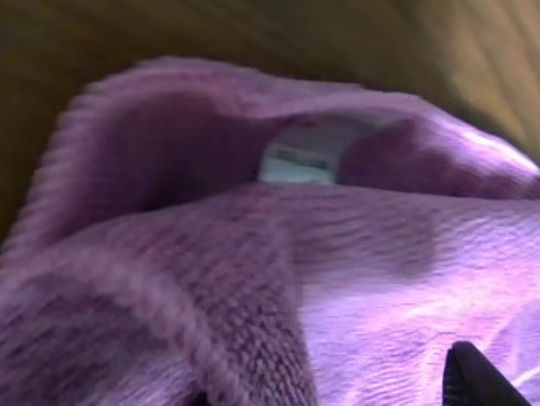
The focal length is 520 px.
What's the distance to the point at column 0, row 265 from the camera position? In inches, please. -> That's 3.4 in.
From the camera, how far is the point at column 274, row 153? In inches, please. -> Around 4.0 in.
Identify whichever of the point at column 332, row 162 and the point at column 34, row 379 lies farther from the camera. -> The point at column 332, row 162 sits farther back.
In this photo, does the point at column 492, row 113 lie less than 10 in from the point the shot was taken from? (Y/N) -> Y
Need depth of the point at column 273, row 400 from the camera. In inches, please. -> I'd say 3.0 in.
